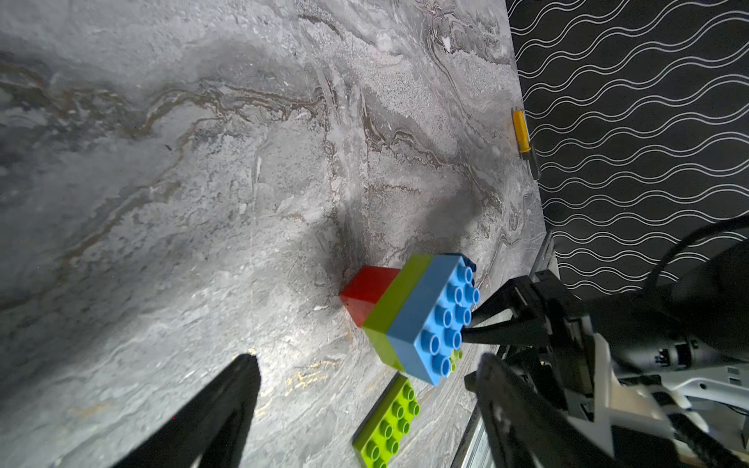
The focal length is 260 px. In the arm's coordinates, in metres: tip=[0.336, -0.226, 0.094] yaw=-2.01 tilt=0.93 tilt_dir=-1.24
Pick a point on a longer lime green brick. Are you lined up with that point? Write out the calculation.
Longer lime green brick: at (388, 424)
Spot straight below the gripper: (270, 326)
Offset right in the picture ≈ 0.091 m
Offset up in the picture ≈ -0.082 m
Picture right, in the arm's axes = (cos(yaw), sin(yaw)) = (cos(-2.01), sin(-2.01)) = (-0.425, -0.905)
Picture up, in the arm's axes = (-sin(yaw), cos(yaw)) = (0.905, -0.425)
Move = offset right × picture right + offset up × picture up = 0.091 × (-0.425, -0.905) + (-0.082) × (0.905, -0.425) = (-0.113, -0.048) m
Target = tip + move = (0.336, -0.226) + (-0.113, -0.048) = (0.223, -0.274) m
Length of the move = √((-0.113)² + (-0.048)²) = 0.123 m
Lined up (within 0.02 m)? 0.123 ≥ 0.02, so no
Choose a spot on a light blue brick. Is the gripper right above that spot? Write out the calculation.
Light blue brick: at (425, 337)
Spot straight below the gripper: (270, 326)
Offset right in the picture ≈ 0.046 m
Offset up in the picture ≈ 0.001 m
Picture right, in the arm's axes = (cos(yaw), sin(yaw)) = (cos(-2.01), sin(-2.01)) = (-0.425, -0.905)
Picture up, in the arm's axes = (-sin(yaw), cos(yaw)) = (0.905, -0.425)
Move = offset right × picture right + offset up × picture up = 0.046 × (-0.425, -0.905) + 0.001 × (0.905, -0.425) = (-0.019, -0.042) m
Target = tip + move = (0.336, -0.226) + (-0.019, -0.042) = (0.317, -0.268) m
Length of the move = √((-0.019)² + (-0.042)²) = 0.046 m
Lined up (within 0.02 m)? 0.046 ≥ 0.02, so no
